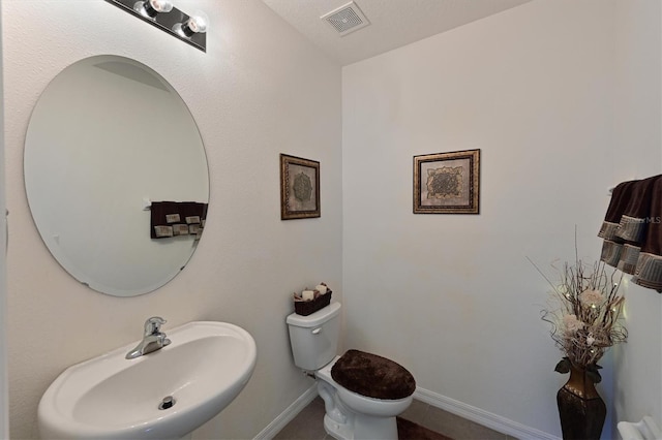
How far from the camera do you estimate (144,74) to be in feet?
3.59

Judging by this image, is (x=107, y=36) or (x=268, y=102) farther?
(x=268, y=102)

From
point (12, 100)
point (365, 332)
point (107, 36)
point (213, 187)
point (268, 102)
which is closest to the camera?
point (12, 100)

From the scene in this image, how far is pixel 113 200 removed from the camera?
1.03 m

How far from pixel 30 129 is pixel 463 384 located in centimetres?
246

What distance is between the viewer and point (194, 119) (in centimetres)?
125

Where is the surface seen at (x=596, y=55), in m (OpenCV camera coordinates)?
(1.36, -0.84, 1.41)

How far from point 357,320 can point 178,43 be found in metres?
2.08

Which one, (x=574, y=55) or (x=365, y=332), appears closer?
(x=574, y=55)

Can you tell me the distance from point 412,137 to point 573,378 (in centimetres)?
160

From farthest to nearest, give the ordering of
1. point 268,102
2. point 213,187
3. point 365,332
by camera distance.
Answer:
point 365,332 → point 268,102 → point 213,187

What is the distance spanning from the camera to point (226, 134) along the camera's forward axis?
54.6 inches

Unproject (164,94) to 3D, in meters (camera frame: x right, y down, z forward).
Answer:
(-0.70, -0.53, 1.16)

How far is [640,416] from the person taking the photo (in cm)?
100

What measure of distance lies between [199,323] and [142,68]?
1.08 metres

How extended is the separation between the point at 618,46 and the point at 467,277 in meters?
1.38

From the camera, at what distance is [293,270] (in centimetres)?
181

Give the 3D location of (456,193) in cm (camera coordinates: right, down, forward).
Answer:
(82, -17, 180)

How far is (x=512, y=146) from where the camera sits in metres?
1.63

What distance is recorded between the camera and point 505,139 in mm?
1646

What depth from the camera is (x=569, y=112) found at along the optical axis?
1479mm

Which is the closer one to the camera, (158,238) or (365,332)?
(158,238)

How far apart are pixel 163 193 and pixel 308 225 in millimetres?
954
